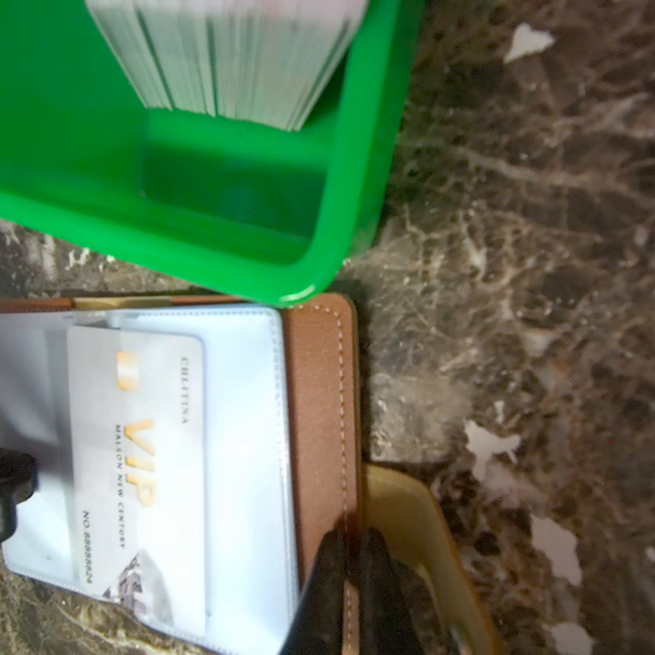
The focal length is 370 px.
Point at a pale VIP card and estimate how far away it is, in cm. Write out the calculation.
Location: (136, 374)
Opposite edges: (135, 332), (137, 614)
Size in the image = sqrt((137 - 135)**2 + (614 - 332)**2) = 282 px
Actual size ~ 8.7 cm
Depth = focal length * actual size / size in the image = 370 * 8.7 / 282 = 11.4 cm
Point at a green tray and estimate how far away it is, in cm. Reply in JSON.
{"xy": [238, 206], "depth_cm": 10.1}
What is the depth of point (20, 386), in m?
0.133
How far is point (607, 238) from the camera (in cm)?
7.2
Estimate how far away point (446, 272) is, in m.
0.084
